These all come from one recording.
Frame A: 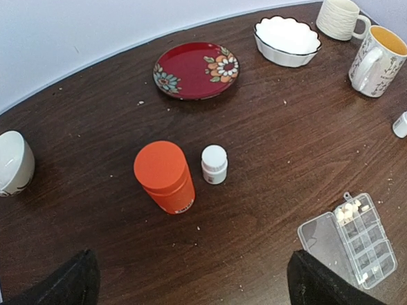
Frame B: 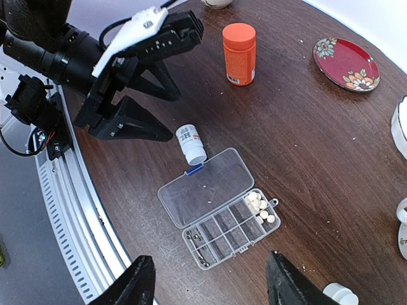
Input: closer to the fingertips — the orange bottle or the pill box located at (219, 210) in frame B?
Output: pill box
